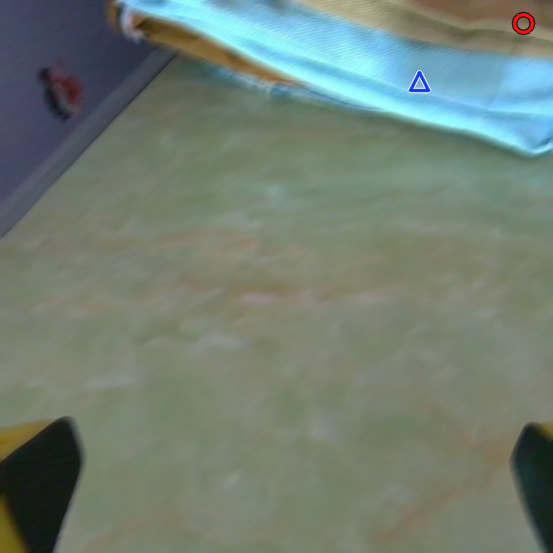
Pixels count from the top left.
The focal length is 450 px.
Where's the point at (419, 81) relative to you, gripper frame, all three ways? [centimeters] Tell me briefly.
Estimate: 5.8 centimetres right, 4.8 centimetres up and 17.3 centimetres forward.
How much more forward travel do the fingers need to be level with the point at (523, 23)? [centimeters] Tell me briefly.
Roughly 15.1 centimetres.
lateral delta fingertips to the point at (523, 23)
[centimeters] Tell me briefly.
9.4 centimetres right.
